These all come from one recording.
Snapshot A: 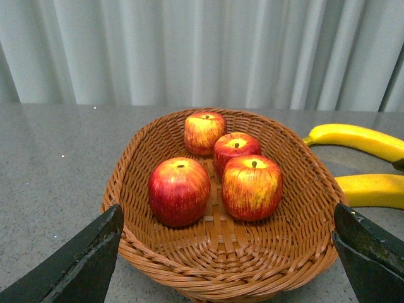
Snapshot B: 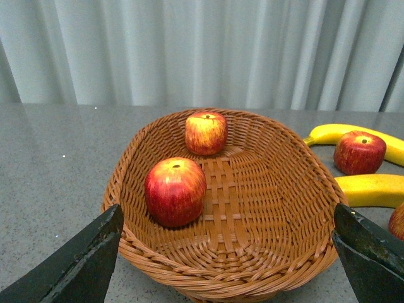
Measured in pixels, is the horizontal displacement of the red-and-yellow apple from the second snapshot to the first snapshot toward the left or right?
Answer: right
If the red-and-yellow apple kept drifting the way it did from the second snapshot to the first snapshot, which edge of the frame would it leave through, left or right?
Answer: right
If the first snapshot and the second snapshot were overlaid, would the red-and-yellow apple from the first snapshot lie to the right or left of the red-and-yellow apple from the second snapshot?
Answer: right
